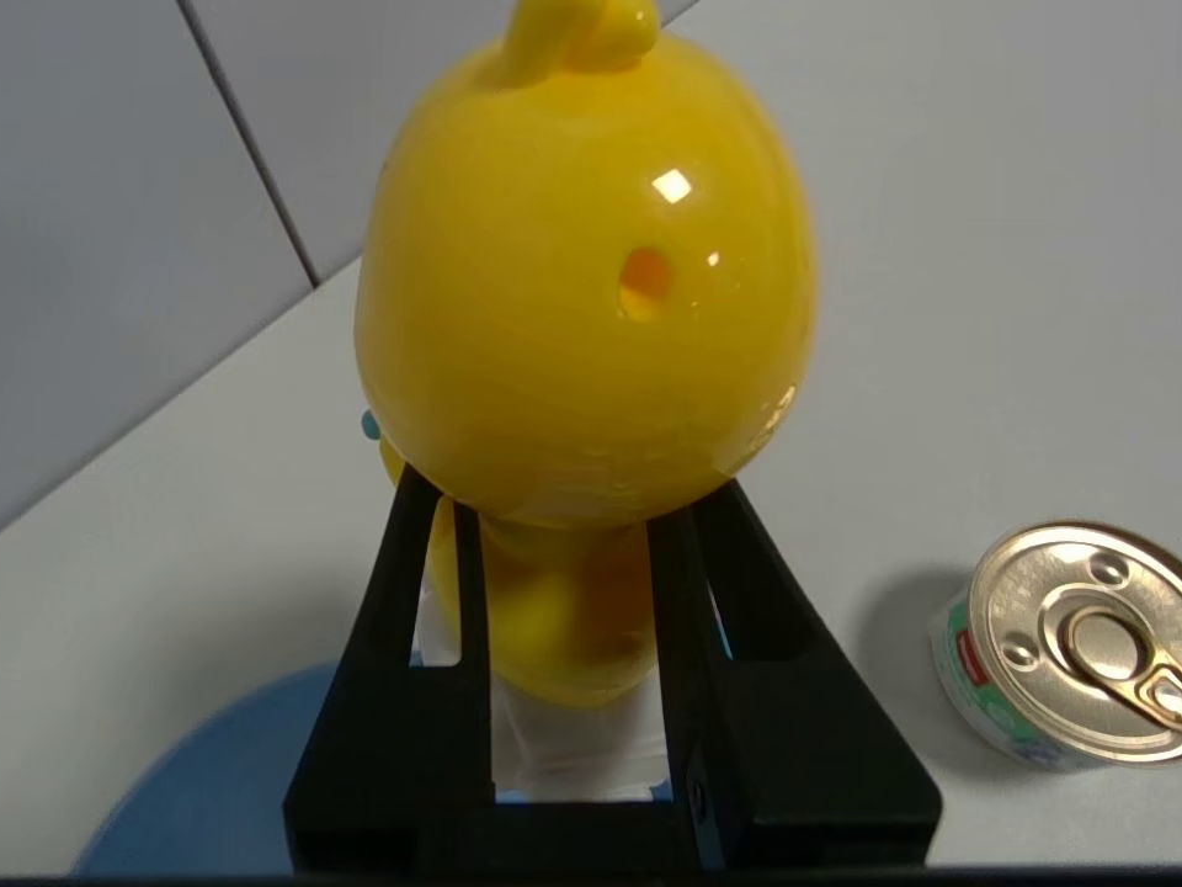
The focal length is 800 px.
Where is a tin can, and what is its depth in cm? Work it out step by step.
Pixel: (1087, 644)
Opposite edges: (1080, 524), (1098, 765)
Apparent size = √((1098 − 1080)² + (765 − 524)²) = 242 px
Real size ≈ 6.4 cm
Depth = focal length × real size / apparent size = 800 × 6.4 / 242 = 21.2 cm
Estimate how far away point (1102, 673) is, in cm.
20.5
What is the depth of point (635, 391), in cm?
8.2
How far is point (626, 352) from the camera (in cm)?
8.0
